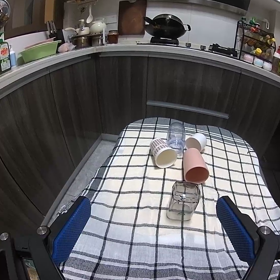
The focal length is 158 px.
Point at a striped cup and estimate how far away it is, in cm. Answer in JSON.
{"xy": [163, 153], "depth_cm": 48.1}
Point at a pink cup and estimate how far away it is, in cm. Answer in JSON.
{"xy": [195, 165], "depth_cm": 43.1}
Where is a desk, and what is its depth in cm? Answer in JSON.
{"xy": [130, 274], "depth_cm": 23.6}
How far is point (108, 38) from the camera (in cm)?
111.3
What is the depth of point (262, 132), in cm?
98.8
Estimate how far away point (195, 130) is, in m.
0.70
